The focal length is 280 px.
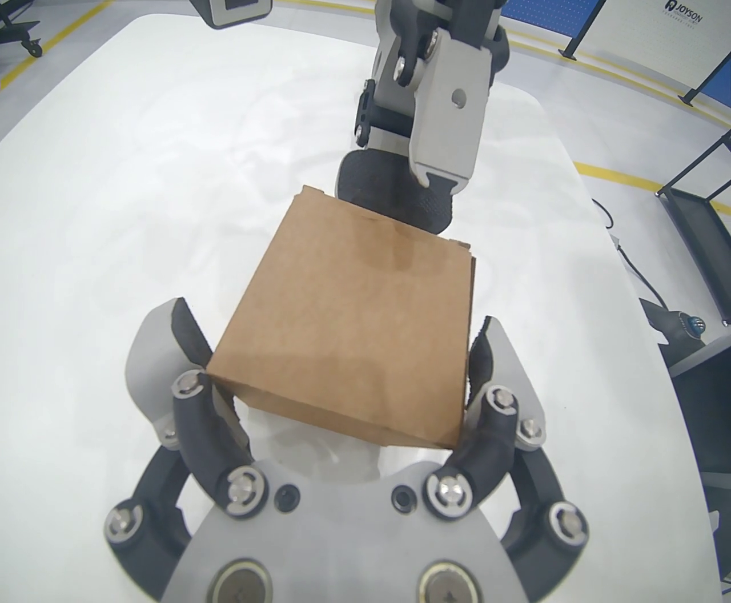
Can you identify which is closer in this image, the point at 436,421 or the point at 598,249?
the point at 436,421

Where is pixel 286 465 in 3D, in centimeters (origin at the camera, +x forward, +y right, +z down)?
(13.9, -3.2, 8.2)

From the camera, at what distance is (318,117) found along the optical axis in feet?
0.899

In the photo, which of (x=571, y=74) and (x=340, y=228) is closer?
(x=340, y=228)

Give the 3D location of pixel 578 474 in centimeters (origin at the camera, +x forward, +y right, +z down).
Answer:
(16.1, 14.5, 10.6)

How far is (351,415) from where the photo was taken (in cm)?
8.0

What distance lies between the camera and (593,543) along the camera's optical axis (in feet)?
0.469

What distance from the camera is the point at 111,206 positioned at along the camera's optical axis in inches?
7.50

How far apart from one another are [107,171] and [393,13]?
23.6 cm

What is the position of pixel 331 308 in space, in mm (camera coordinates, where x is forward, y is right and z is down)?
(93, -6, 1)

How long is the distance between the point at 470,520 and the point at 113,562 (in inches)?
6.29

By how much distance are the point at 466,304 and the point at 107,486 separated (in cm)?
18.5

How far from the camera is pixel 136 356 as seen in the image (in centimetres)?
7.9

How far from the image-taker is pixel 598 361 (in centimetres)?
20.2

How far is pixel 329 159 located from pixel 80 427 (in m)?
0.259

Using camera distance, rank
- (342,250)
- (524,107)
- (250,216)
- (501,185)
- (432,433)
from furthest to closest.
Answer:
(524,107) > (501,185) > (250,216) > (342,250) > (432,433)

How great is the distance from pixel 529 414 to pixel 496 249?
7.53 inches

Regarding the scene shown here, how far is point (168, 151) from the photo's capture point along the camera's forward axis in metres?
0.222

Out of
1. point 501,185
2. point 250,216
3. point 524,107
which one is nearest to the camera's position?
point 250,216

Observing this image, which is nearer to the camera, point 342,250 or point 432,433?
point 432,433

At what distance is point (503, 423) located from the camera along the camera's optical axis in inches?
2.93

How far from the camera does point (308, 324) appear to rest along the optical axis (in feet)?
0.291

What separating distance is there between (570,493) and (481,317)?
0.398 ft
